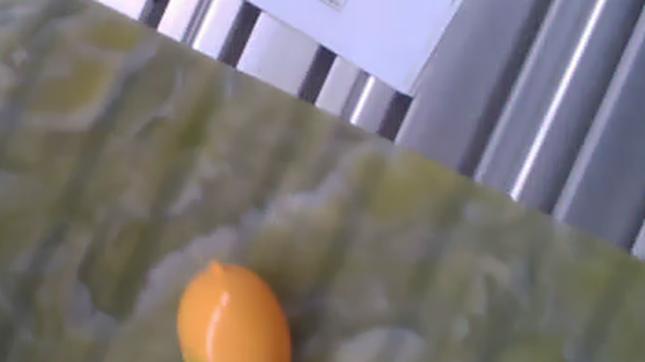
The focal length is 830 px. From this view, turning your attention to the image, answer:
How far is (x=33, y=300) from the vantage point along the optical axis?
363 millimetres

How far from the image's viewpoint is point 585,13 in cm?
38.7

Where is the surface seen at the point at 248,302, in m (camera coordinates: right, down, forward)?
(-0.030, 0.050, 0.337)

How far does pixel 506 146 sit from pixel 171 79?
0.154 meters

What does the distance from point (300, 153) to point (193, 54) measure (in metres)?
0.066

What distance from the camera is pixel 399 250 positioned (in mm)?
375

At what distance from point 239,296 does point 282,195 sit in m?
0.056

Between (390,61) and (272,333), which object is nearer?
(272,333)

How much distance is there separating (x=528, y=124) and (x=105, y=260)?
0.200 metres

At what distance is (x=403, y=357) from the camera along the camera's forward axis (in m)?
0.373

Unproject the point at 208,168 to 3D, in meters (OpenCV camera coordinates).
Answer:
(-0.051, -0.006, 0.371)

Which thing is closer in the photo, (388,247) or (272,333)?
(272,333)

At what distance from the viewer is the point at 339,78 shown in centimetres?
37.8

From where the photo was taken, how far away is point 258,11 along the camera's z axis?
1.238 feet

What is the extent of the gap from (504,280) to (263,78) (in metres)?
0.141

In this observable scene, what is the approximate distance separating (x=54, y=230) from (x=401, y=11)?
0.606ft

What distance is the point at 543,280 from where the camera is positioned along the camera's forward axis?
37.8cm

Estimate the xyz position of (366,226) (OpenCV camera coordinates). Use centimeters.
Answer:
(2.0, 2.1, 37.4)

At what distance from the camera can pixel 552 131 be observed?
0.384m

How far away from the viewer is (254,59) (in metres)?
0.376

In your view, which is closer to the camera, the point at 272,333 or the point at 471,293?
the point at 272,333
